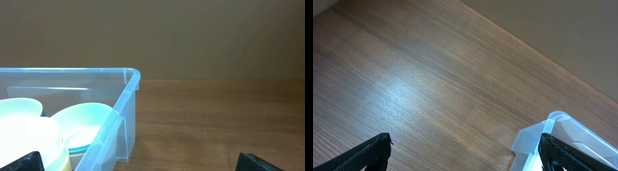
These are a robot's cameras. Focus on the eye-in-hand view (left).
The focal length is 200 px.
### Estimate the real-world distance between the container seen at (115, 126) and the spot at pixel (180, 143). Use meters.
about 0.186 m

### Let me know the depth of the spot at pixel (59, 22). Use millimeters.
about 584 mm

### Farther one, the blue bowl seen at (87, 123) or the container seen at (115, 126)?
the blue bowl

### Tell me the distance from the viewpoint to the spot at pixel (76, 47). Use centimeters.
about 61.4 cm

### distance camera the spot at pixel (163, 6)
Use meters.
about 0.535 m

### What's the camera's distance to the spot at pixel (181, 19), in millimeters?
about 547 mm

